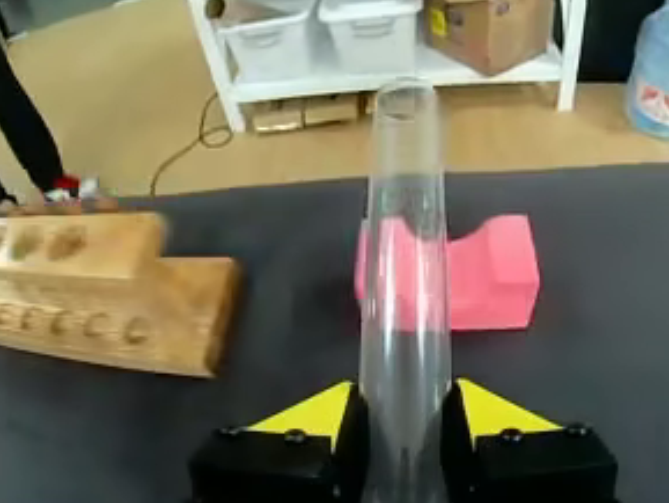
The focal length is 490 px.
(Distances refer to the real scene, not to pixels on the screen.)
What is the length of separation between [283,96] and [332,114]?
17.6 centimetres

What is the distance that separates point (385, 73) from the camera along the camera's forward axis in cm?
146.5

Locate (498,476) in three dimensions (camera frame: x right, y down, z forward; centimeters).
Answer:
(2.4, 3.6, 6.9)

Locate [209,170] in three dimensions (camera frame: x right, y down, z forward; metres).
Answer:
(-0.427, -0.264, 1.604)

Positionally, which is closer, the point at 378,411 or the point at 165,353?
the point at 378,411

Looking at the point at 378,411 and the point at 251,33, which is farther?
the point at 251,33

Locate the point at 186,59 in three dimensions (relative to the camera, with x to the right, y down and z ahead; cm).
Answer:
(-74.6, -90.1, 216.8)

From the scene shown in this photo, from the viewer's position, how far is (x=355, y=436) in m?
0.100

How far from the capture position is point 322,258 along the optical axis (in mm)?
280

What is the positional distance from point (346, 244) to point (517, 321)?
10.8cm

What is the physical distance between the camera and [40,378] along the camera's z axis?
25.8 centimetres

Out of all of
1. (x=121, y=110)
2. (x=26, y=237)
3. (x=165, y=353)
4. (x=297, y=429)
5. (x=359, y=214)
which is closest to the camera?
(x=297, y=429)

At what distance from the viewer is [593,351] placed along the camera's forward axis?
0.212 m

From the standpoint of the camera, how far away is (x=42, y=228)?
208 millimetres

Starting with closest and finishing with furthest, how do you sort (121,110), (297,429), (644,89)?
1. (297,429)
2. (644,89)
3. (121,110)

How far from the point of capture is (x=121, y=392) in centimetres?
24.6

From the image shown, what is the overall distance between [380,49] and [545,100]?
59.6 centimetres

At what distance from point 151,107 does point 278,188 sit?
1880 mm

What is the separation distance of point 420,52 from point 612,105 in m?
0.693

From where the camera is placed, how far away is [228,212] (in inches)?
12.53

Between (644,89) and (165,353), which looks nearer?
(165,353)

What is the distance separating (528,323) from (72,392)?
256mm

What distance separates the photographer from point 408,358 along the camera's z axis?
110 mm
